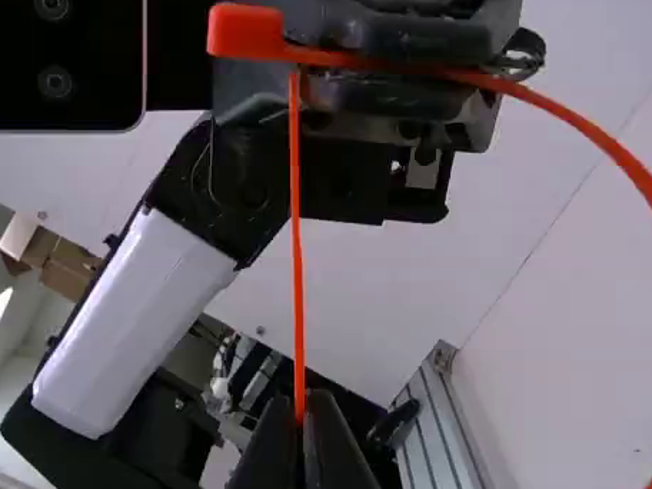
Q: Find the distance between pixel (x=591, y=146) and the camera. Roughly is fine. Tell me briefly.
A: Seen from the camera, pixel (x=591, y=146) lies at a depth of 0.83 m.
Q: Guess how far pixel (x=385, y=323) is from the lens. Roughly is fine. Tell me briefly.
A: Pixel (x=385, y=323) lies at roughly 0.92 m from the camera.
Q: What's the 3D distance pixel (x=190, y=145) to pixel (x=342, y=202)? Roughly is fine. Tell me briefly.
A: Straight-line distance, pixel (x=190, y=145) to pixel (x=342, y=202): 0.10 m.
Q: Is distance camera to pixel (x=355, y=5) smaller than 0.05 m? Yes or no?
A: no
